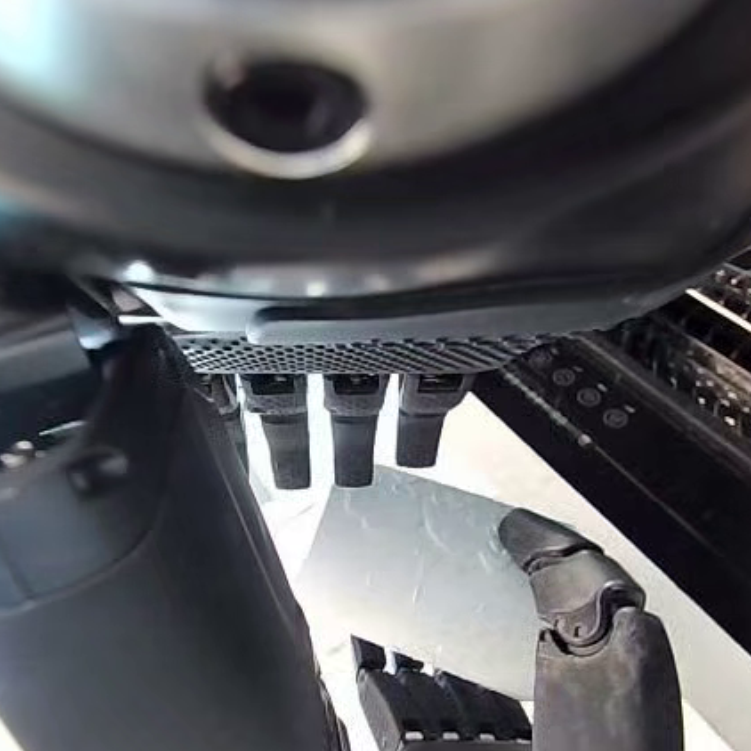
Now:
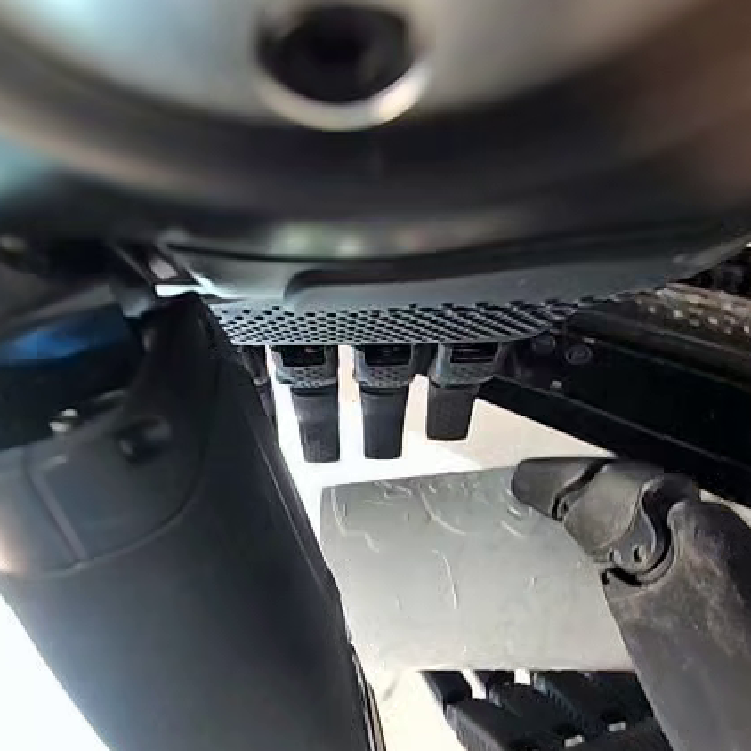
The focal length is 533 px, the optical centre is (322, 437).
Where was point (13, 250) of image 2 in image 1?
on the gripper
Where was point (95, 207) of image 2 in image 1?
on the gripper
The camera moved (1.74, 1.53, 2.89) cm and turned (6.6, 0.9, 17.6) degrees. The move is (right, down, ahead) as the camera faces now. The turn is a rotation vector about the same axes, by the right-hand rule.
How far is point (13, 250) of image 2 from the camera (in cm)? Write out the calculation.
Same point in image 1: it moves with the camera, so can't triangulate
Depth ~ 4.9 cm
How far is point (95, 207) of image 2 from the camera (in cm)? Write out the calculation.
Same point in image 1: it moves with the camera, so can't triangulate
Depth ~ 4.6 cm
